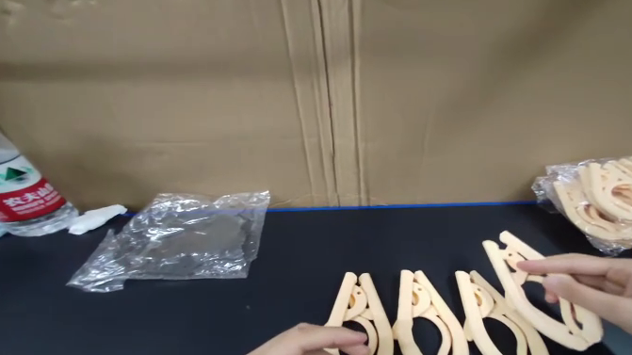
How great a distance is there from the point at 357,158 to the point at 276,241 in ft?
0.568

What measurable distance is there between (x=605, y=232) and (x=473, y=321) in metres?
0.221

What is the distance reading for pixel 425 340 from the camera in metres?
0.238

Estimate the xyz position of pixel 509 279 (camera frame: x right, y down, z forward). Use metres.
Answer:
(0.178, 0.127, 0.244)

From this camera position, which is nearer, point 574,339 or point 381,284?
point 574,339

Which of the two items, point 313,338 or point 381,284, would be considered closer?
point 313,338

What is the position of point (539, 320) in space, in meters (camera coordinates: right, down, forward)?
(0.185, 0.159, 0.212)

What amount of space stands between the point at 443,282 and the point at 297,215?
0.244 m

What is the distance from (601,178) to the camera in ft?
1.034

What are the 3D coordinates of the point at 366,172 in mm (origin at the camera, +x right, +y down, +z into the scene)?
(71, -9, 411)

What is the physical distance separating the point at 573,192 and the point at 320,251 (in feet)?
1.160

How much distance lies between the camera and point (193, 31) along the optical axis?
13.83 inches

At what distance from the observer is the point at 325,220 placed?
1.396 ft

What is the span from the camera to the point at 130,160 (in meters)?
0.466

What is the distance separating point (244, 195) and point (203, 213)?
0.059m

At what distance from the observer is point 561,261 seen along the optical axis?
0.699ft

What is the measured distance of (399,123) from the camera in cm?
35.8

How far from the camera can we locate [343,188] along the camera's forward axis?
44.2 cm

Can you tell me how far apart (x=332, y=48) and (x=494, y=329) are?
0.399 m

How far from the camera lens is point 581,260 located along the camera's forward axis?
0.201 m
